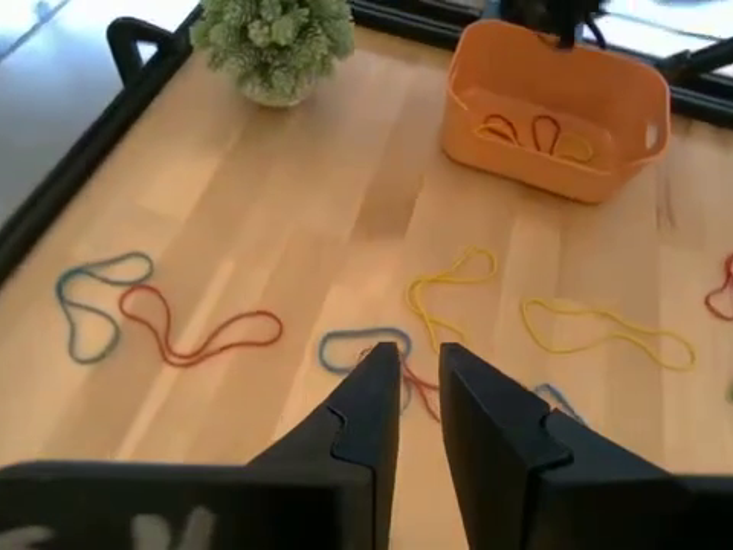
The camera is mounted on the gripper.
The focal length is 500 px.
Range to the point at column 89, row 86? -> The depth is 68 inches.
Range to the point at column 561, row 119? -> The depth is 22 inches.
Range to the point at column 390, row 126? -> The depth is 20 inches.
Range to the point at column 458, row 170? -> The depth is 20 inches.
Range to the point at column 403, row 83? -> The depth is 22 inches.
